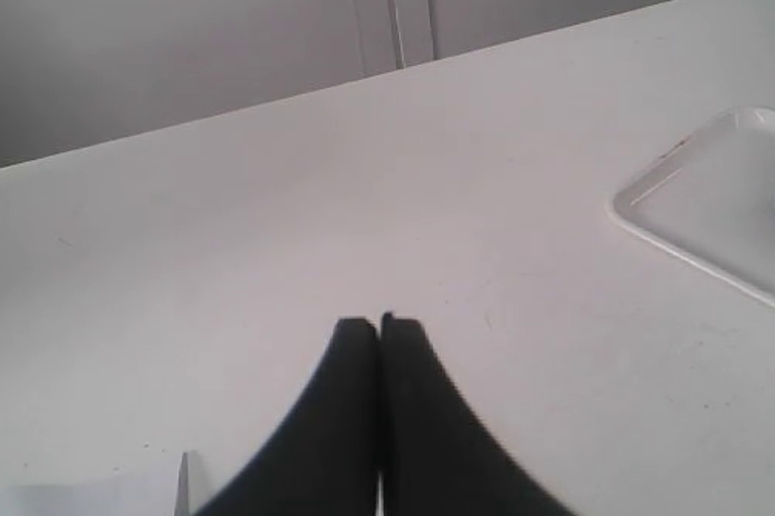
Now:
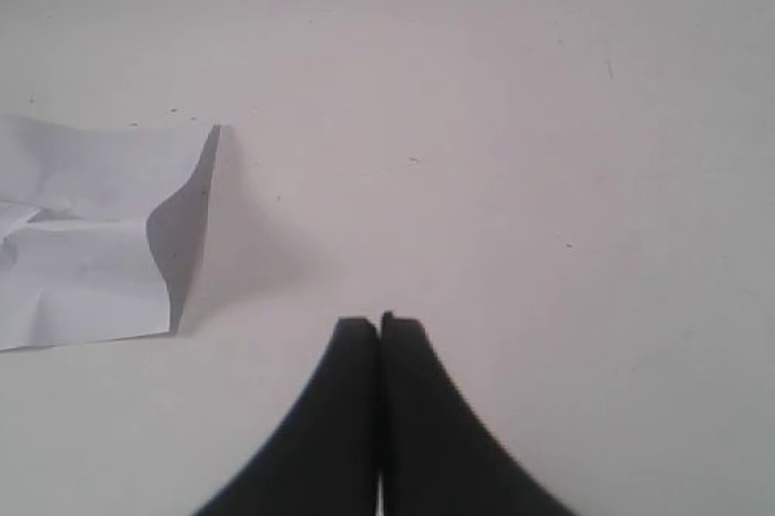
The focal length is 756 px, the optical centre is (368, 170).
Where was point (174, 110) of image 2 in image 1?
[148, 446]
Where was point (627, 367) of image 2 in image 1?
out of view
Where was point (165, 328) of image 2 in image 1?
out of view
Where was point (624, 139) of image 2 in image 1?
[507, 390]
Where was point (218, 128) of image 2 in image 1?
[185, 456]
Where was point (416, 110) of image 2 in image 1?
hidden
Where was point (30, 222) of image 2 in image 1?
out of view
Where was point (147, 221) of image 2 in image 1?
out of view
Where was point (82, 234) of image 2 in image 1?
out of view
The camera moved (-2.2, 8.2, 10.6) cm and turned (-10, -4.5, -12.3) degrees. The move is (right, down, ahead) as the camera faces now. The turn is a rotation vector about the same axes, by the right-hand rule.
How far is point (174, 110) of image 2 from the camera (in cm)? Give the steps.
In image 1: (148, 446)
Lens distortion: small
Corrected for the turn = (148, 446) rotated by (10, 4.5, 12.3) degrees = (182, 258)
Shift in y = 258 − 110 = 148 px
Pixels from centre = 258 − 170 = 88 px
Depth = (focal length × move down − pixels from centre × move ahead) / shift = (756 × 8.2 − 88 × 10.6) / 148 = (6199.2 − 932.8) / 148 = 5266.4 / 148 = 35.6 cm
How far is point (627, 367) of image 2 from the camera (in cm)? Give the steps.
In image 1: out of view, so can't triangulate
Estimated depth ≈ 25.8 cm
